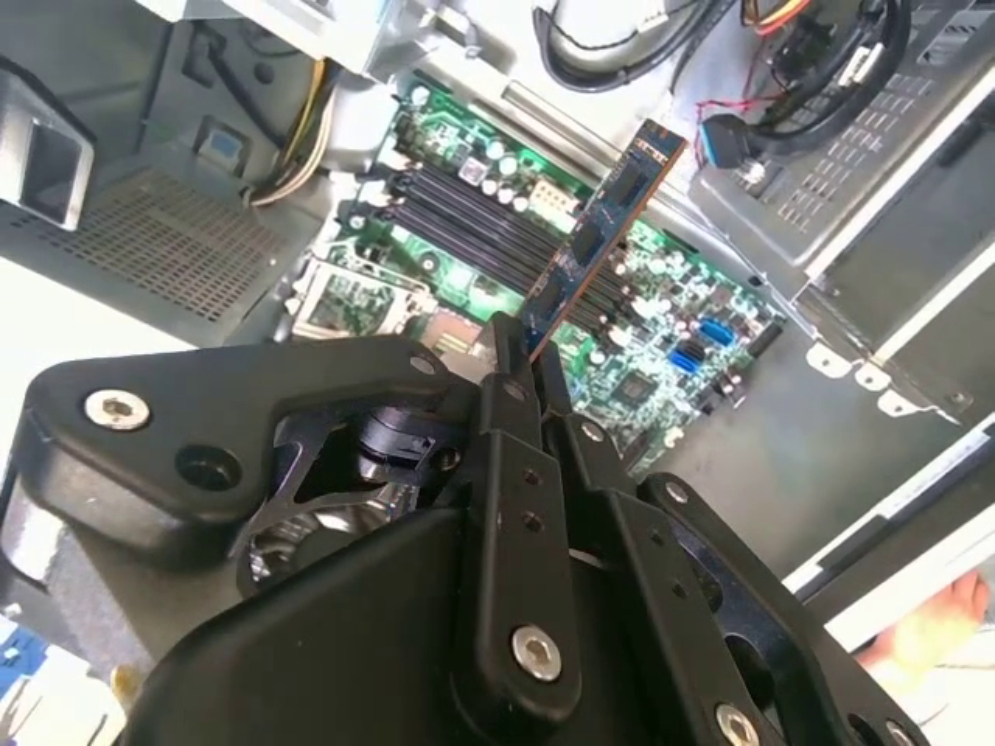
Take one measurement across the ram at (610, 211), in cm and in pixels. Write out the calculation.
Actual size ≈ 5.4 cm
Edge pixels: (530, 328), (668, 130)
Apparent size = √((668 - 530)² + (328 - 130)²) = 241 px
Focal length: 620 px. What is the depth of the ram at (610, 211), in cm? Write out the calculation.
Depth = focal length · actual size / apparent size = 620 · 5.4 / 241 = 13.9 cm
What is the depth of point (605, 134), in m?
0.318
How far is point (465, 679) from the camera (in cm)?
6.1
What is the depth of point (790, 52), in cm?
26.2
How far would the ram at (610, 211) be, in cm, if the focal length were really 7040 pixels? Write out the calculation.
Depth = focal length · actual size / apparent size = 7040 · 5.4 / 241 = 157.7 cm
